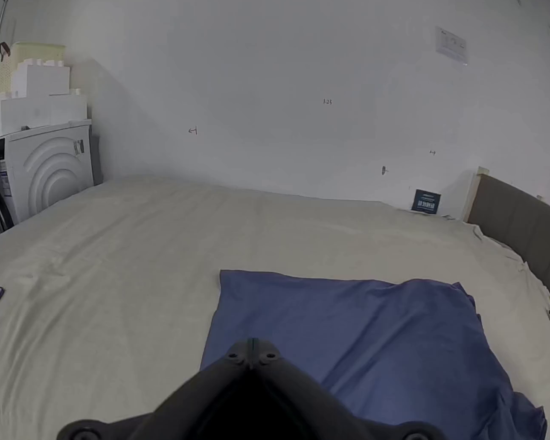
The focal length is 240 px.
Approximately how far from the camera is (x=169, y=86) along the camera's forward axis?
1035 mm

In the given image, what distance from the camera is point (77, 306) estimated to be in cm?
32.7

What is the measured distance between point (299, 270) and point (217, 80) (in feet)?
3.214

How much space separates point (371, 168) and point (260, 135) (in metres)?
0.572

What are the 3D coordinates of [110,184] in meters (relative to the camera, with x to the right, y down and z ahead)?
(-0.782, -0.183, 0.974)

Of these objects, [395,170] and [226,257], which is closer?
[226,257]

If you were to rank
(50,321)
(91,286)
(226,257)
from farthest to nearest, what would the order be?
(226,257)
(91,286)
(50,321)

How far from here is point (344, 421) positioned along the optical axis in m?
0.051

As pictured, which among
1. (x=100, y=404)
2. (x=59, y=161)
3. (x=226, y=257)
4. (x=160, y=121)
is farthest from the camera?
(x=160, y=121)

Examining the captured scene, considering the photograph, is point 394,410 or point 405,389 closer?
point 394,410

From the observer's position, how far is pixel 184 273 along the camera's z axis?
0.475m

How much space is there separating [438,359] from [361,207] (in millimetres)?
802

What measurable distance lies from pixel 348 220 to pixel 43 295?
3.122 ft

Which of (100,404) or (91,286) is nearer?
(100,404)

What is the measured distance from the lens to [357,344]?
0.364 meters

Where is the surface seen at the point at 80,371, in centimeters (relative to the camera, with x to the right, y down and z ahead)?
(-27.8, 21.7, 22.3)

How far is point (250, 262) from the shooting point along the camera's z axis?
1.805 ft

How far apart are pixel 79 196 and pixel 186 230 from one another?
61.3 cm

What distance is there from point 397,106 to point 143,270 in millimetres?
1252

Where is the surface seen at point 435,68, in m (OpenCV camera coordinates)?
(0.848, -0.792, 0.923)

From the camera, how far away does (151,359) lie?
282 mm

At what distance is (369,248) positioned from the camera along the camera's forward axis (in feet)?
2.261

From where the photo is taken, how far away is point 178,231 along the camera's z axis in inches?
25.29
